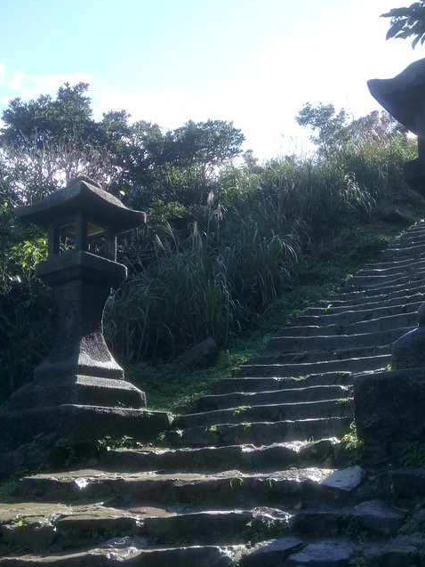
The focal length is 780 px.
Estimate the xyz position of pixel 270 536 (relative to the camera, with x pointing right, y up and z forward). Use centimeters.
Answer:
(29, -124, 376)

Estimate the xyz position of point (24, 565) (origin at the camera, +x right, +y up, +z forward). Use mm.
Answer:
(-981, -1472, 4051)

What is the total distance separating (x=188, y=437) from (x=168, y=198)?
24.5 ft

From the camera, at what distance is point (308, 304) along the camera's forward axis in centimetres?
948

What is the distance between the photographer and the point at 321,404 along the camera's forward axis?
18.1 ft

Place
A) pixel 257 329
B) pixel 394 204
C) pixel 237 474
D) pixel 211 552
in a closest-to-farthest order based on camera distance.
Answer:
pixel 211 552
pixel 237 474
pixel 257 329
pixel 394 204

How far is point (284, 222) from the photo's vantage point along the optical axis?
11.5 meters

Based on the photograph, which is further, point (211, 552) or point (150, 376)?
point (150, 376)

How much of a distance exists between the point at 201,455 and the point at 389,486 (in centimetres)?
153

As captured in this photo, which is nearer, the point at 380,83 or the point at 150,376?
the point at 380,83

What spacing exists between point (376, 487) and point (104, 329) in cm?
484

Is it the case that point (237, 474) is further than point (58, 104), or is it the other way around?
point (58, 104)

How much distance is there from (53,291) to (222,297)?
2.42 metres

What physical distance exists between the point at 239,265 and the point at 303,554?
6484 millimetres

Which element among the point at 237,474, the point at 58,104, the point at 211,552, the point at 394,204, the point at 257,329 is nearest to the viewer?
the point at 211,552

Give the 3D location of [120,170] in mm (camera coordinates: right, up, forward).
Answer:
(-1847, 2267, 15939)

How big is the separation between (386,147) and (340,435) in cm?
1054

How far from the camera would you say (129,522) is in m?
4.23

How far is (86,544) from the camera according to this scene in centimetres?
422

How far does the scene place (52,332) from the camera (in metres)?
7.98

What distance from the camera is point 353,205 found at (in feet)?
41.4

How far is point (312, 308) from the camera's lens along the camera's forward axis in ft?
28.9

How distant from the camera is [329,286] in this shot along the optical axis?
10082 mm
